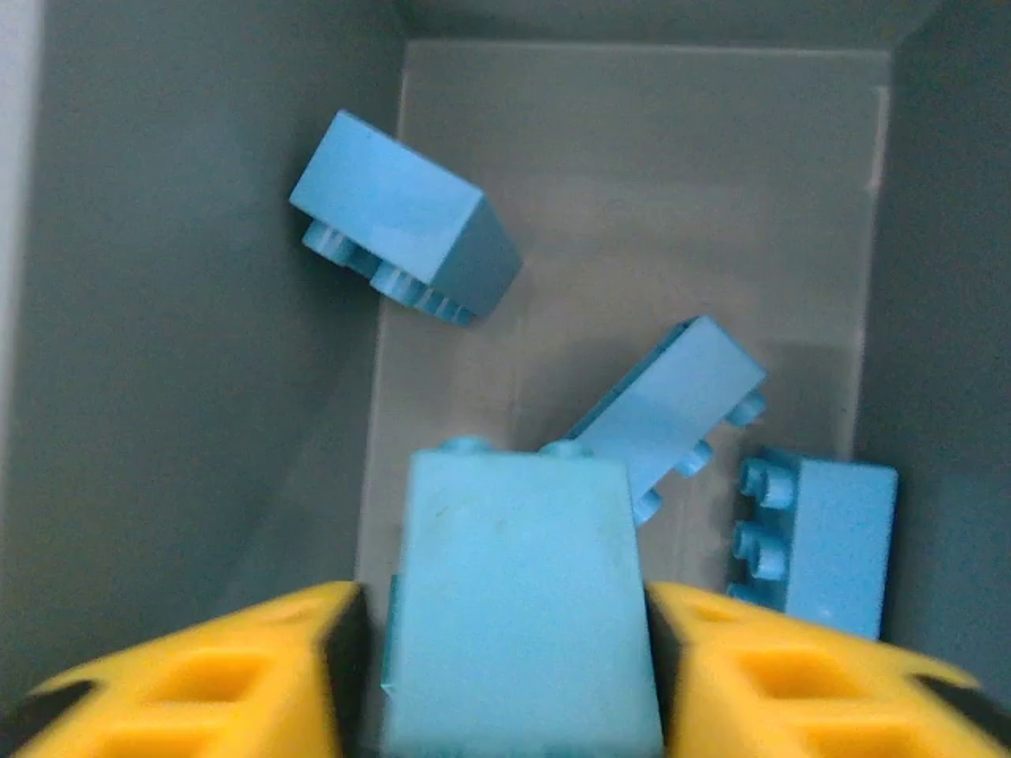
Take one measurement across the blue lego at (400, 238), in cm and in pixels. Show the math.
Actual size: about 2.4 cm
Edge pixels: (373, 285), (441, 168)
Size in the image = sqrt((441 - 373)^2 + (285 - 168)^2) = 135 px
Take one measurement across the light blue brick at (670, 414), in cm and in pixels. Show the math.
Actual size: about 2.5 cm
Edge pixels: (631, 373), (710, 457)
Size in the image = sqrt((710 - 631)^2 + (457 - 373)^2) = 115 px
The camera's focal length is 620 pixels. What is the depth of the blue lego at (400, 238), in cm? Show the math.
Depth = focal length * actual size / size in the image = 620 * 2.4 / 135 = 11.0 cm
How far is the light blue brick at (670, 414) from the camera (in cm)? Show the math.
Depth = focal length * actual size / size in the image = 620 * 2.5 / 115 = 13.5 cm
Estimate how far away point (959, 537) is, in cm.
12.0
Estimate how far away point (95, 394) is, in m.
0.077
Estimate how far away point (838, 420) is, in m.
0.158
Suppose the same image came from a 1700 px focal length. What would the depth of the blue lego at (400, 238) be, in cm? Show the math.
Depth = focal length * actual size / size in the image = 1700 * 2.4 / 135 = 30.2 cm
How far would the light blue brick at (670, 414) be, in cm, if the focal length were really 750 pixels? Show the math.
Depth = focal length * actual size / size in the image = 750 * 2.5 / 115 = 16.3 cm
